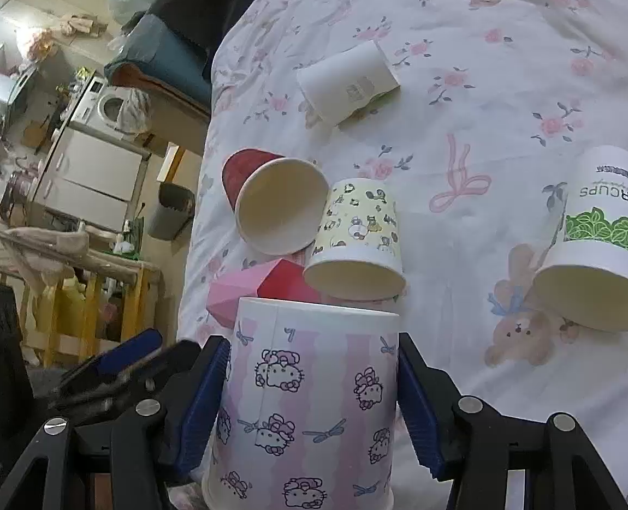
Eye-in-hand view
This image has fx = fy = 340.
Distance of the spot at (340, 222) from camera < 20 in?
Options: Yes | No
Yes
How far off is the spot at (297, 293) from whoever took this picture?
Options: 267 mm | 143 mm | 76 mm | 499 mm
267 mm
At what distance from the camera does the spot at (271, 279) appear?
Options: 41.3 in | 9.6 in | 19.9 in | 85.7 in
9.6 in
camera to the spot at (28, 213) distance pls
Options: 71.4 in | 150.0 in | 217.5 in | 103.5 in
71.4 in
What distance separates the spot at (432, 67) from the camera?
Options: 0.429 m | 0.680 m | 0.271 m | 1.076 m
0.271 m
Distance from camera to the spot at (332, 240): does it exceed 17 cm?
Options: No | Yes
Yes
